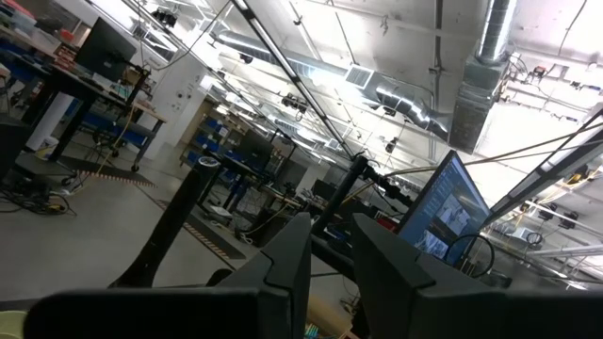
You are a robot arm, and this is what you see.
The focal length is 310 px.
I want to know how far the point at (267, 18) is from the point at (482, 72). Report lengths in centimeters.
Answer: roughly 298 centimeters
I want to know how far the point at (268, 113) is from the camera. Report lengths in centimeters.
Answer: Depth: 586 centimeters.
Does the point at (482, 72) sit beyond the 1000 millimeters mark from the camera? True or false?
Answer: true
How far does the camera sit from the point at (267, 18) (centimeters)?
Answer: Approximately 429 centimeters.
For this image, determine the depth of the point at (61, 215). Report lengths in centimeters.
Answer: 241 centimeters.
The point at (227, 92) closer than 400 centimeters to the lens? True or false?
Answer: false
